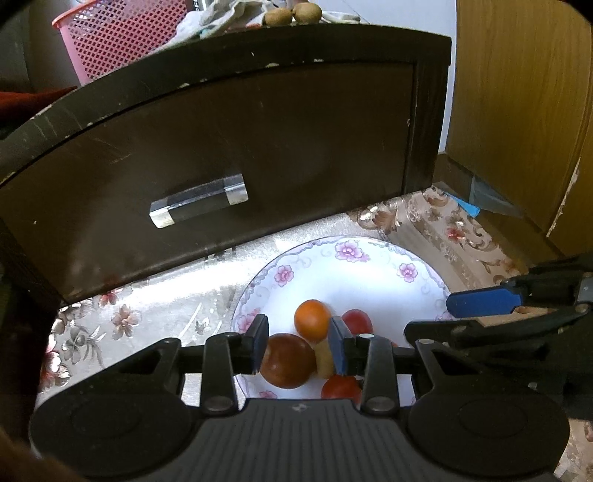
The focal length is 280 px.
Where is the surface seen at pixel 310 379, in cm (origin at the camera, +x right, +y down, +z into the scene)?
(0.9, 9.3, 19.5)

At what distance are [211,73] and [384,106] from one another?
0.523ft

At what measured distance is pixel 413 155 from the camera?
0.28 m

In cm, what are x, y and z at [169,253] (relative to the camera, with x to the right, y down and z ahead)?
(-13.5, -0.4, 26.6)

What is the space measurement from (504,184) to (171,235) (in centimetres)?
77.5

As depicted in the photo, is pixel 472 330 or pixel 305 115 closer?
pixel 472 330

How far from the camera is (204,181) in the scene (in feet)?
0.75

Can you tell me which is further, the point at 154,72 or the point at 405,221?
the point at 405,221

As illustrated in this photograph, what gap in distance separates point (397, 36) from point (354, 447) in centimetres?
27.6

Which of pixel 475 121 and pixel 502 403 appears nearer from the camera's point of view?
pixel 502 403

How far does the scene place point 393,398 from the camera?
61 millimetres

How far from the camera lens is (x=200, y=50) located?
14.8cm

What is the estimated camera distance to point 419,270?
223mm

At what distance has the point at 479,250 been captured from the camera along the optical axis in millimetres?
261

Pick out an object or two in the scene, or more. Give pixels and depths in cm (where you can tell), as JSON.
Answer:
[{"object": "brown-red fruit", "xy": [287, 365], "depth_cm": 17.4}, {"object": "orange fruit", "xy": [312, 319], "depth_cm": 20.5}, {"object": "pink basket", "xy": [111, 40]}, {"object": "wooden wardrobe", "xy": [519, 111]}, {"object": "glass handle", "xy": [198, 200]}]

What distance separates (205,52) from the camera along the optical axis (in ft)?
0.49

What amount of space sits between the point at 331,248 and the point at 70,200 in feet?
0.83

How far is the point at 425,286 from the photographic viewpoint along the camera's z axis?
21.8 centimetres
